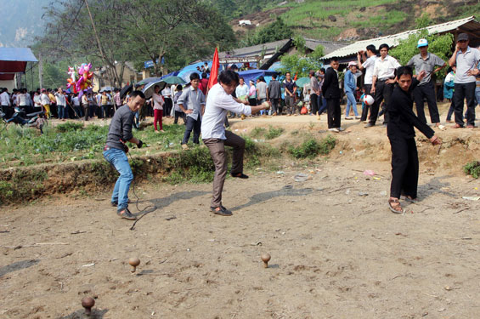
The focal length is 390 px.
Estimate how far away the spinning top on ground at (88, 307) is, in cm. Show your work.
Endpoints: (88, 296), (88, 316)
Physical size ≈ 14.6 cm
Size in pixels = 316 - 296 = 20 px
Depth = focal length * physical size / size in pixels = 390 * 14.6 / 20 = 284.7 cm
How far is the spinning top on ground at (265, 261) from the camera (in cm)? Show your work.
Endpoints: (265, 253), (265, 267)
Physical size ≈ 13.5 cm
Size in pixels = 267 - 253 = 14 px
Depth = focal length * physical size / size in pixels = 390 * 13.5 / 14 = 376.1 cm
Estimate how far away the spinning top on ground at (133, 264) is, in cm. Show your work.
Endpoints: (134, 257), (134, 272)
Physical size ≈ 13.6 cm
Size in pixels = 272 - 257 = 15 px
Depth = focal length * physical size / size in pixels = 390 * 13.6 / 15 = 353.6 cm
